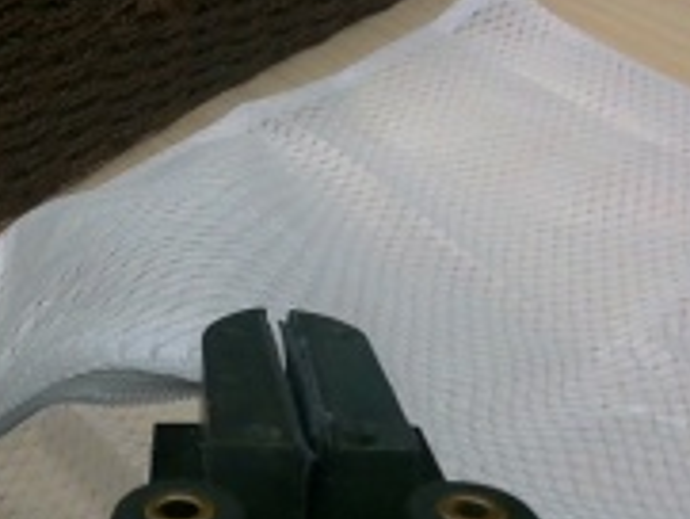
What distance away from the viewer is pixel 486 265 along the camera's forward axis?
1.118 ft

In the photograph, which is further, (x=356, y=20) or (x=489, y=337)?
(x=356, y=20)

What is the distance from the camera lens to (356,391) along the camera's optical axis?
0.290ft

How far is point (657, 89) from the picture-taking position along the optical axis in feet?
1.404

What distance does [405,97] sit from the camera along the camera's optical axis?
412 mm

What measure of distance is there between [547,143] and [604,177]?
0.099 ft

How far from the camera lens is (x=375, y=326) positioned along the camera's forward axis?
0.312m

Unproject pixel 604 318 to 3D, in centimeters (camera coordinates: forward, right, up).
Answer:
(32.8, 9.4, -2.3)

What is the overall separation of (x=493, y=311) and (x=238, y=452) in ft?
0.839

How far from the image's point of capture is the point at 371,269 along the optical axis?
331 mm

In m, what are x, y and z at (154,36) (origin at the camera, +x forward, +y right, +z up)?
(0.346, -0.080, 0.093)

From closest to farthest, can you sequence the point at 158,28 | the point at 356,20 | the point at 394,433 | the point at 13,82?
the point at 394,433 → the point at 13,82 → the point at 158,28 → the point at 356,20

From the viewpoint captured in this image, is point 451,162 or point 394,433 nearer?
point 394,433

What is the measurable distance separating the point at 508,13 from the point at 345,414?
41.0cm

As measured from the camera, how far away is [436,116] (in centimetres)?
40.4

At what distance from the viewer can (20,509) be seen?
0.247 metres

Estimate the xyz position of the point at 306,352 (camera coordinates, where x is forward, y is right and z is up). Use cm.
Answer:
(9.8, -0.5, -1.1)

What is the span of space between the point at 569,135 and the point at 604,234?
64 millimetres

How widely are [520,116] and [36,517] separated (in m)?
0.282

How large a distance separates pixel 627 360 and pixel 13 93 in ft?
0.809

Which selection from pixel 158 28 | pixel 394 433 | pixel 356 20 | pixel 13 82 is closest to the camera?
pixel 394 433

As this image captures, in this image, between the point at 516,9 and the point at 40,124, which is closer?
the point at 40,124

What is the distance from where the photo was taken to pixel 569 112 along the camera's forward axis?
0.417 m
